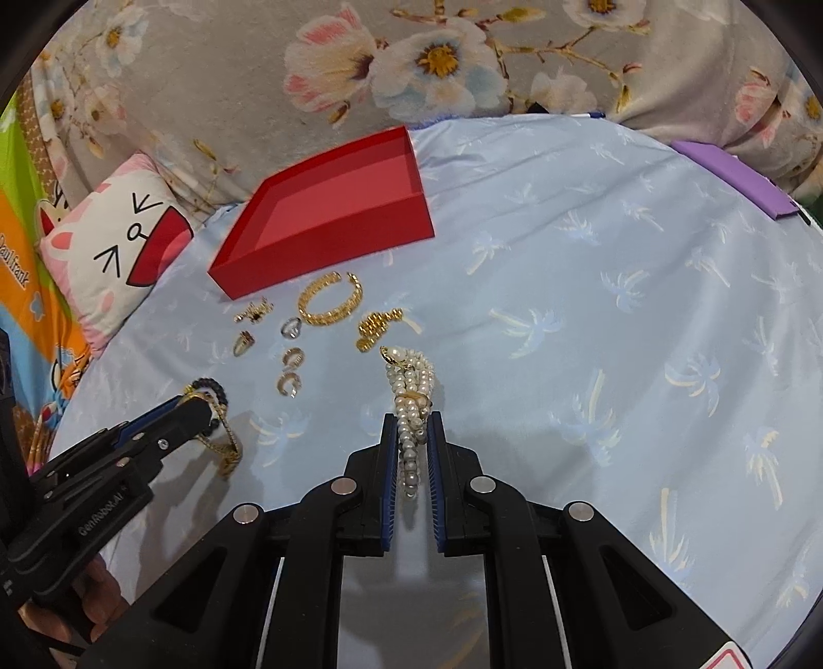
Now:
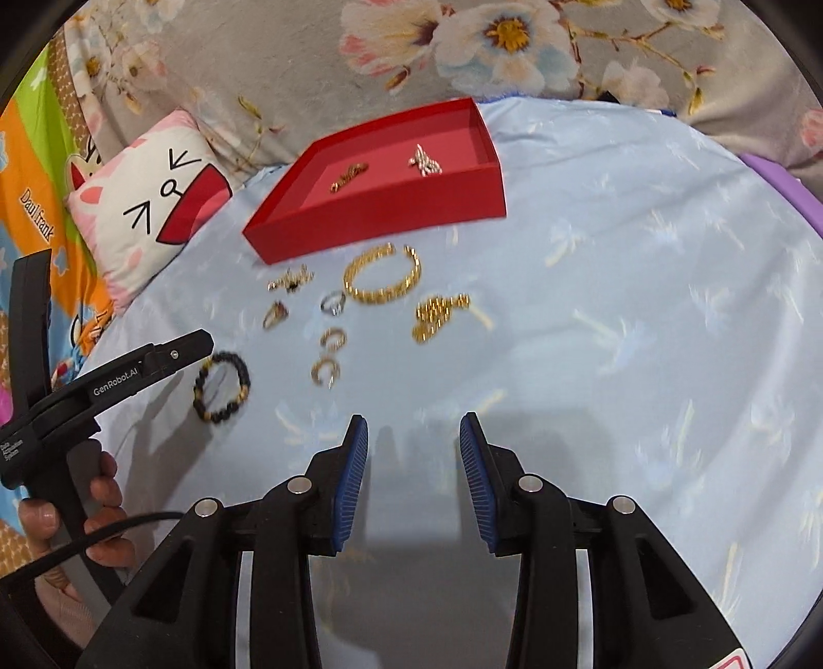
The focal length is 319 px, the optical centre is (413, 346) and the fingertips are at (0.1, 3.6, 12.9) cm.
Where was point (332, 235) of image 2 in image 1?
[286, 269]
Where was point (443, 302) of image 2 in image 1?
[380, 317]
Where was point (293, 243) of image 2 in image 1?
[253, 278]
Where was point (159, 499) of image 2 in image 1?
[159, 515]
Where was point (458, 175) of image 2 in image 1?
[390, 205]
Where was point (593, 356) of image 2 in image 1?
[506, 345]
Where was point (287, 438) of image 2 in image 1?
[262, 442]
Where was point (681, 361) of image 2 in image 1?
[591, 338]
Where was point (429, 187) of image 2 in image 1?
[366, 217]
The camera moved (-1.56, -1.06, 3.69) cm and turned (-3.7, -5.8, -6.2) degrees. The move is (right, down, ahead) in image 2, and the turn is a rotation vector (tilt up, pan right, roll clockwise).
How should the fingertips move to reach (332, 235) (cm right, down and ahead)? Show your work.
Match in image 1: (286, 269)
Lens distortion: small
Without the rotation = (286, 269) rotated by (3.7, 5.8, 6.2) degrees = (330, 238)
Parallax in y = 238 - 235 = 3 px, too small to triangulate
Depth by eye ≈ 26.3 cm
Right of the camera ≈ -7.2 cm
Down from the camera ≈ -9.7 cm
From the fingertips = (right, down, depth) - fingertips = (-7.2, -9.7, 26.3) - (0.1, 3.6, 12.9) = (-7.3, -13.3, 13.4) cm
Between the fingers? no
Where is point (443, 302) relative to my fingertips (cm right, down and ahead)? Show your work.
Match in image 1: (380, 317)
Lens distortion: small
Without the rotation = (380, 317) rotated by (3.7, 5.8, 6.2) degrees = (417, 295)
Parallax in x = 417 - 443 = -26 px
Pixels from centre = 417 - 413 = 4 px
Depth = (focal length · move right - pixels from centre · move ahead) / parallax = (319 · (-1.56) - 4 · 3.69) / (-26) = (-497.64 - 14.76) / (-26) = -512.4 / (-26) = 19.7 cm
Right of the camera = (x - centre x) · depth / focal length = (443 - 413) · 19.7 / 319 = 1.9 cm
Down from the camera = (y - centre y) · depth / focal length = (302 - 346) · 19.7 / 319 = -2.7 cm
From the fingertips = (right, down, depth) - fingertips = (1.9, -2.7, 19.7) - (0.1, 3.6, 12.9) = (1.8, -6.3, 6.8) cm
Between the fingers? no
